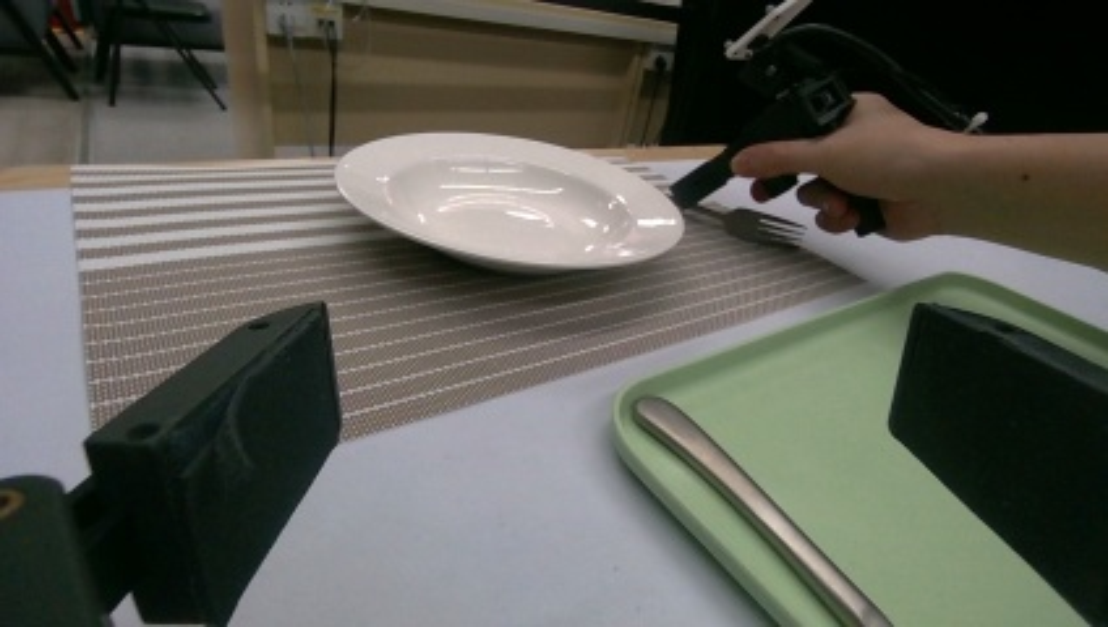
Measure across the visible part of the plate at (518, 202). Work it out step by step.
Physical size: about 20.4 cm
Opposite edges: (335, 175), (680, 232)
Apparent size = sqrt((680 - 335)^2 + (232 - 175)^2) = 350 px
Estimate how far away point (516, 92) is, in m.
1.766
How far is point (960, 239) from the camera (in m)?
0.551
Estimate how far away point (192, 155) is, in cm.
219.9
